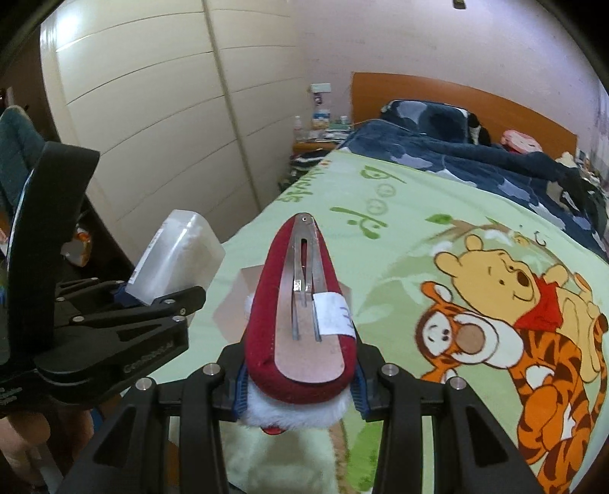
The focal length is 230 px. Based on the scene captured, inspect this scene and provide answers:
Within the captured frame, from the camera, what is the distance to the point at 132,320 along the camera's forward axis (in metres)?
0.097

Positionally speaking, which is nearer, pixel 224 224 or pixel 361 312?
pixel 361 312

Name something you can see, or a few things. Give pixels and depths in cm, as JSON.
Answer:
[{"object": "red hair clip", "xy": [300, 323], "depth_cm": 8.8}]

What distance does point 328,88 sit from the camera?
1.524 metres

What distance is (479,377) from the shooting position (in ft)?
1.048

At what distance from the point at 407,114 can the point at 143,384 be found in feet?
5.866

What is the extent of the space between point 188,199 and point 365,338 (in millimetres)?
1077

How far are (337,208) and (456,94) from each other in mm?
1396

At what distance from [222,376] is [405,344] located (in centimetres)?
43.7

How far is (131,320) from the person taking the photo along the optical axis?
97 millimetres

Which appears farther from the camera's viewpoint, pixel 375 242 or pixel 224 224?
pixel 224 224

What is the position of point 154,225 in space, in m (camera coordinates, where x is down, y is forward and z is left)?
(-0.179, 0.959, 0.695)

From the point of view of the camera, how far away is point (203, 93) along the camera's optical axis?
0.904 meters

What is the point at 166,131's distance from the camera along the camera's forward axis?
835mm

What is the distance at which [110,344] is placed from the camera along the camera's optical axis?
0.222 ft

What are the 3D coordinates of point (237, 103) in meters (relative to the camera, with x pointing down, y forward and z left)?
(-0.924, 1.102, 0.362)

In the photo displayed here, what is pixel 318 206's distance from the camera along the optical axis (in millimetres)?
756

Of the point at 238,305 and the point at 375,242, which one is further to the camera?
the point at 375,242
